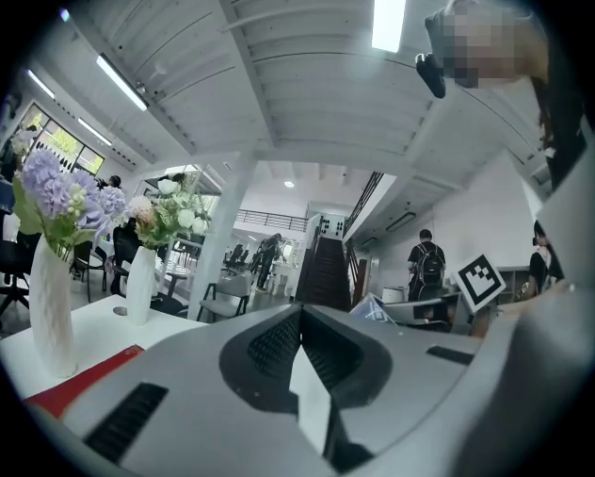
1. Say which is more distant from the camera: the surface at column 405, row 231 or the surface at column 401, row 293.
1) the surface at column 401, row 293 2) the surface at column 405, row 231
2
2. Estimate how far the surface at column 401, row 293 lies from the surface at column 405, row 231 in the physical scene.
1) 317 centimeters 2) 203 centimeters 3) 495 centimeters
2
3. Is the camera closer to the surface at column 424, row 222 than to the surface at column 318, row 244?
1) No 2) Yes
2
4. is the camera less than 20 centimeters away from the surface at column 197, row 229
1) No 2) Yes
1
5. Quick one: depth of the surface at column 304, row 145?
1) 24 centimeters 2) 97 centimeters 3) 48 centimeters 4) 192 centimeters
4
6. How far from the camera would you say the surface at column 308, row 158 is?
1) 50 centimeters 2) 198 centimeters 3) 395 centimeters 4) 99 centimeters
2
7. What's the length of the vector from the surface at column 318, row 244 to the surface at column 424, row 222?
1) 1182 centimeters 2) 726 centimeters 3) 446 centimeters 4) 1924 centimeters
3
